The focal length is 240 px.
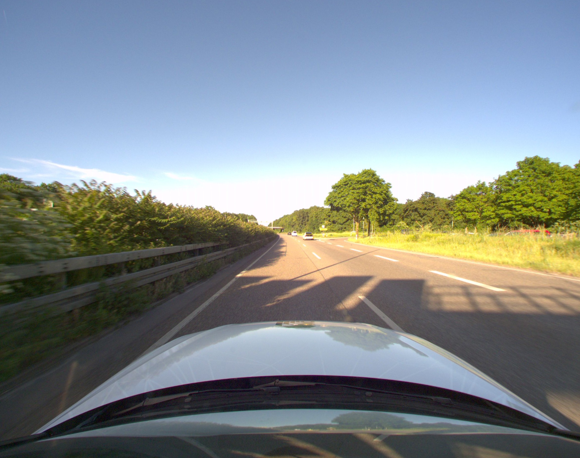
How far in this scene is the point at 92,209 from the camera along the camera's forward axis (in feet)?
18.7

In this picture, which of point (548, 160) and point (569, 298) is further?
point (548, 160)

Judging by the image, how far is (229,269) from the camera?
1006cm

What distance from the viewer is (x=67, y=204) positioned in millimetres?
4952

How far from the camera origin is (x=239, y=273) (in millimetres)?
8919

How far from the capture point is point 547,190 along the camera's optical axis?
3384 cm

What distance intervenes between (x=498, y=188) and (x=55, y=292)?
2455 inches

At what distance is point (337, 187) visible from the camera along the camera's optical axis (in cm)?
4377

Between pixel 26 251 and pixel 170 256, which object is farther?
pixel 170 256

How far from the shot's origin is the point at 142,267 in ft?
17.9

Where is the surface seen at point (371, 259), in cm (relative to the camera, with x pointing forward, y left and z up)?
(1297, -446, -164)

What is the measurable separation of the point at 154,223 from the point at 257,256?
9.32m

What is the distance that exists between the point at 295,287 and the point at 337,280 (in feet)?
5.11

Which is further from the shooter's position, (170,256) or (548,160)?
(548,160)

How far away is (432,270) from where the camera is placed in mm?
8956

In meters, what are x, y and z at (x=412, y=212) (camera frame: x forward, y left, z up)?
(66.34, -34.21, 4.61)

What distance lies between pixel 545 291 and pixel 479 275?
219 centimetres

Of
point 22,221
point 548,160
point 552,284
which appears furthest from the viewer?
point 548,160

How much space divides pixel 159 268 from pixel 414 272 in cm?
836

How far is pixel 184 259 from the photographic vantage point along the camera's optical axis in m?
7.50

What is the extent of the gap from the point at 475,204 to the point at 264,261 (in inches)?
1811

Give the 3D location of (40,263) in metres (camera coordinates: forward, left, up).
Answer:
(3.26, 3.38, -0.46)

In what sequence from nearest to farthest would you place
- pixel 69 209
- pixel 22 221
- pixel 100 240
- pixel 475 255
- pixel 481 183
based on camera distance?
pixel 22 221, pixel 100 240, pixel 69 209, pixel 475 255, pixel 481 183
